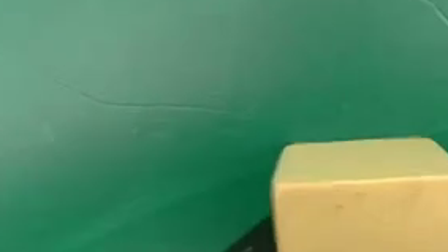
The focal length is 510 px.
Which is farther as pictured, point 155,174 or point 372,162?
point 155,174

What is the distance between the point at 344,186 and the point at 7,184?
7.0 cm

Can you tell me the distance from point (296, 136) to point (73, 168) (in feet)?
0.147

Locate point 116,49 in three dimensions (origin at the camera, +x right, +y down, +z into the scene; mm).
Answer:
(-19, -14, 100)

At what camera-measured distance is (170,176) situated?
0.104 metres

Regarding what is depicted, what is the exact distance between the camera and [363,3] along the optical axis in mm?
90

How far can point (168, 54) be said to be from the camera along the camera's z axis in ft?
0.324

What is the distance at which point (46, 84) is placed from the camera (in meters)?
0.104

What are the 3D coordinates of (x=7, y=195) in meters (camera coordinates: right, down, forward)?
(-0.043, 0.014, 0.110)

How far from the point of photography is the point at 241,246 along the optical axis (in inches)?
3.37

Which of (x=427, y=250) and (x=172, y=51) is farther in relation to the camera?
(x=172, y=51)

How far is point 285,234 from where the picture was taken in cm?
7.7

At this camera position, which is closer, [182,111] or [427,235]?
[427,235]

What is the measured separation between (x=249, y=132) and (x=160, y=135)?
0.057ft

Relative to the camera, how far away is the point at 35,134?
0.107 m

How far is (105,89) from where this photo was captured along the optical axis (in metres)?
0.102

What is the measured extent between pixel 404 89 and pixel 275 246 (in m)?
0.038
